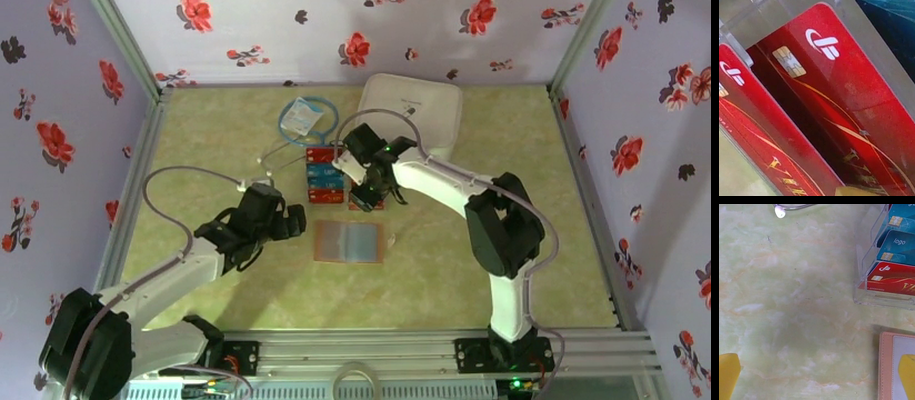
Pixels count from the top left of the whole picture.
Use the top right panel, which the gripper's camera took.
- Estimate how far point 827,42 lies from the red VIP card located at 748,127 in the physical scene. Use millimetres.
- about 57 mm
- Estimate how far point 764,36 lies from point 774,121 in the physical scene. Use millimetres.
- about 29 mm
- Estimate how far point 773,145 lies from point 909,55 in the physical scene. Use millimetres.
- about 58 mm
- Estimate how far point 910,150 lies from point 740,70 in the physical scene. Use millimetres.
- about 54 mm
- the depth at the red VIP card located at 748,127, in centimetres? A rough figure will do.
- about 12 cm
